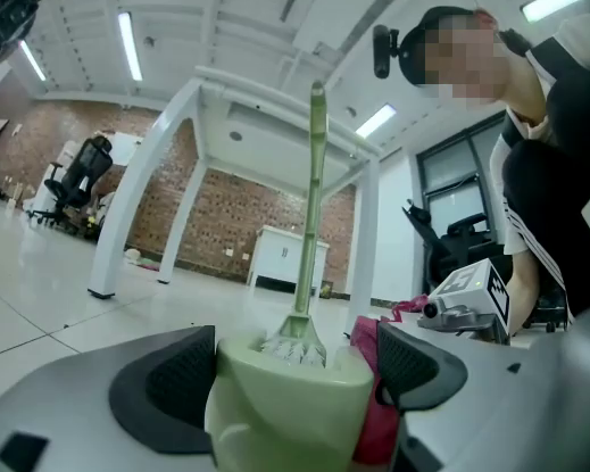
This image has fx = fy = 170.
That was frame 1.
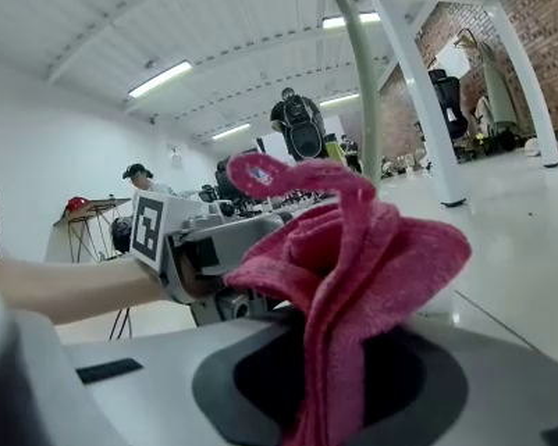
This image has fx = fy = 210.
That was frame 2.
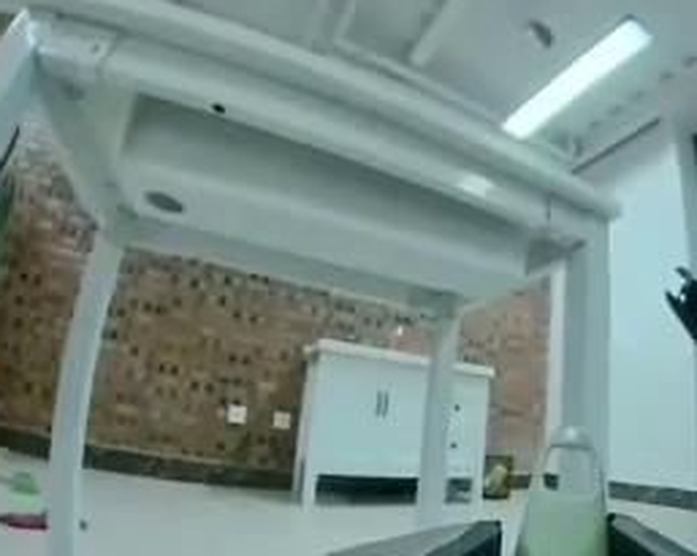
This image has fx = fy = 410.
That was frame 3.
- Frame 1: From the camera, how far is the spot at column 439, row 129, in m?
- About 1.95 m.
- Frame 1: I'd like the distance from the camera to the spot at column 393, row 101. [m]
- It's roughly 2.05 m from the lens.
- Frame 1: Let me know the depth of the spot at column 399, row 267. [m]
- Roughly 2.20 m from the viewpoint.
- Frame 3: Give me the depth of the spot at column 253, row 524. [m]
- The spot at column 253, row 524 sits about 1.54 m away.
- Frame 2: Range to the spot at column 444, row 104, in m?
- Close to 1.64 m.
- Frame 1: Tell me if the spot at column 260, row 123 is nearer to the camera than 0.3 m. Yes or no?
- No
